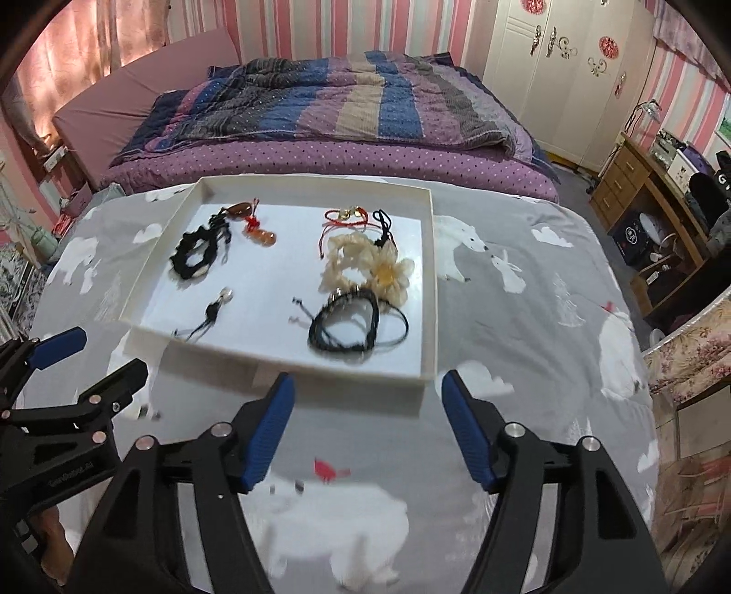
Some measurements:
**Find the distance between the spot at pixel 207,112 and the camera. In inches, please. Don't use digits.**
Forty-one inches.

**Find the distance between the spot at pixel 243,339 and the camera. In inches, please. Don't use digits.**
Ten inches.

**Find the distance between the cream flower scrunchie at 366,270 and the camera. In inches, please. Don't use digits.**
Twelve inches.

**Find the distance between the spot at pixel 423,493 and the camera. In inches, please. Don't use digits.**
Eight inches.

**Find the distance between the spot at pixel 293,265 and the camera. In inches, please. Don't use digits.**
Twelve inches.

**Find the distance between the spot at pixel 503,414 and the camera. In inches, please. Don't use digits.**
Nine inches.

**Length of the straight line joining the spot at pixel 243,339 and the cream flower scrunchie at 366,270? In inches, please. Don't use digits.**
Six inches.

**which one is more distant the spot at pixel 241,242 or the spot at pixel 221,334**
The spot at pixel 241,242.

